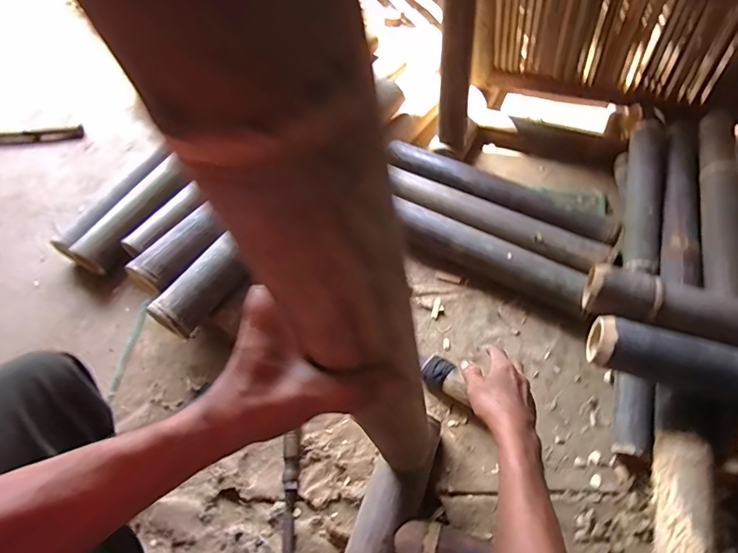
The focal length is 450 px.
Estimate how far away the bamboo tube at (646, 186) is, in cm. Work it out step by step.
Opposite edges: (649, 119), (639, 271)
True size ≈ 29.5 cm
Apparent size = √((649 − 639)² + (271 − 119)²) = 152 px
Distance from the camera = focal length × true size ÷ apparent size = 450 × 29.5 ÷ 152 = 87.3 cm
